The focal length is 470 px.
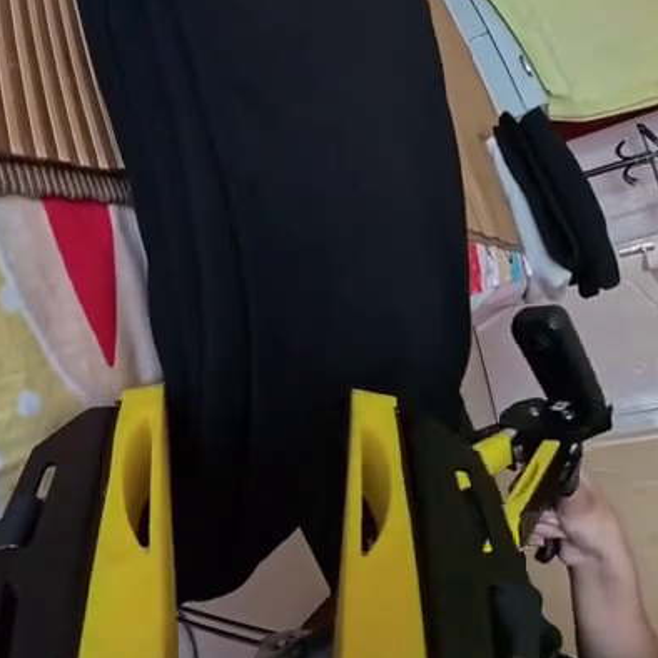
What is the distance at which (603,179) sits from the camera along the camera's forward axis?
7.408ft

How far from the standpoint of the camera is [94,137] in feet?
0.54

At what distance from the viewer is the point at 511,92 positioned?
2095mm

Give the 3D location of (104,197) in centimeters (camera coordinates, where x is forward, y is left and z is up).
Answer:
(16.4, 8.3, 5.2)

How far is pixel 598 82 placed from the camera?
193.3cm

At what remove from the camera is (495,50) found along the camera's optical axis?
2095mm

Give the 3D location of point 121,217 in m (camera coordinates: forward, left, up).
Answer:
(0.169, 0.078, 0.045)

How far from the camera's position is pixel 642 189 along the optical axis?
7.111 ft

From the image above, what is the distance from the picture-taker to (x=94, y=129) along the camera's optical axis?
165 millimetres

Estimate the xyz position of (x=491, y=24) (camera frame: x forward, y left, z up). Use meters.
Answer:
(2.076, -0.841, 1.539)

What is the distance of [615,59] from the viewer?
1.87m

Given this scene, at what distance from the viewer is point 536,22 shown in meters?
1.98
